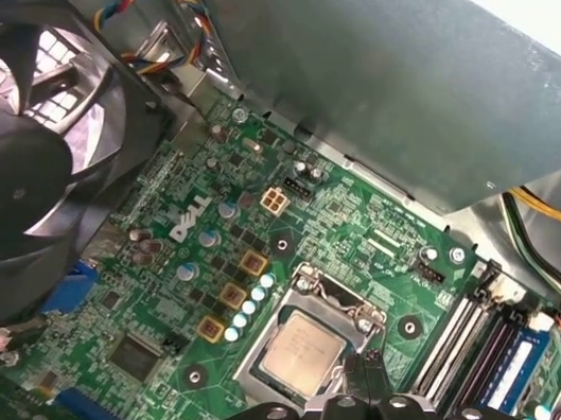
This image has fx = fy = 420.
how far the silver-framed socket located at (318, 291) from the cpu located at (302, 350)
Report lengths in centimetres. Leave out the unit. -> 3
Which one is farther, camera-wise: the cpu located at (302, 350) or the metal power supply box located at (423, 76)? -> cpu
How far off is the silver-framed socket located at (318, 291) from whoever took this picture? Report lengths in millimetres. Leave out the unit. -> 209
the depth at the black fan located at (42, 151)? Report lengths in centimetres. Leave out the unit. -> 12
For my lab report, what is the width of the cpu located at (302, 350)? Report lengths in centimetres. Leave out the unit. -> 3
